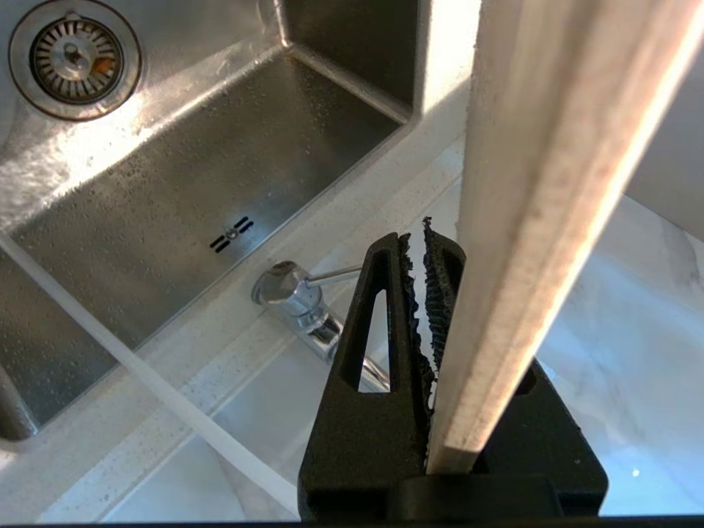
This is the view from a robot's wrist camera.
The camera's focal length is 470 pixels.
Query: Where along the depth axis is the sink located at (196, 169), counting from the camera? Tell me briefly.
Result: The depth is 0.536 m.
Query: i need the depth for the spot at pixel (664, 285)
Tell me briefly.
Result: Its depth is about 0.563 m.
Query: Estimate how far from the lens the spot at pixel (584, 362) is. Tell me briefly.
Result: 0.518 m from the camera.
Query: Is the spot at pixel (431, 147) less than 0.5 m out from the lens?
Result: No
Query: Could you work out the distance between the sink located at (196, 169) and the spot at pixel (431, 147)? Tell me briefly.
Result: Estimated: 0.296 m.
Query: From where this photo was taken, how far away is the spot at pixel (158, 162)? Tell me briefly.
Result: The camera is 0.539 m from the spot at pixel (158, 162).
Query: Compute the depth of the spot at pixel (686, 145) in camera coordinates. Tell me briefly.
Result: I'd estimate 0.543 m.
